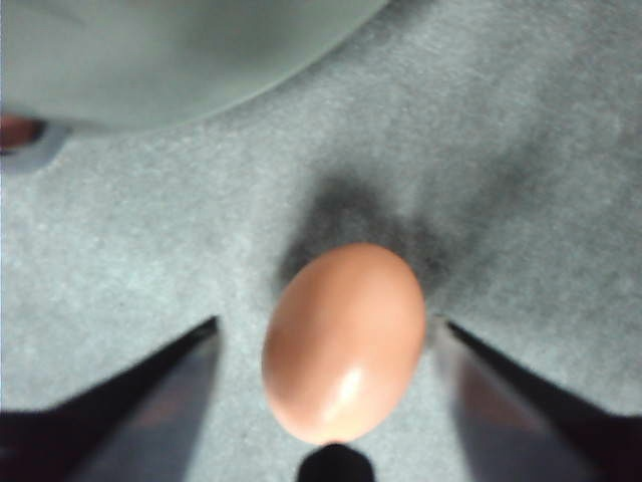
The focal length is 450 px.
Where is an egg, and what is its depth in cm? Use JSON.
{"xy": [346, 328], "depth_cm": 11.7}
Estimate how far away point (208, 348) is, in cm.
11.4
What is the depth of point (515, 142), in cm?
13.2
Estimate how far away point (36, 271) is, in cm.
17.1
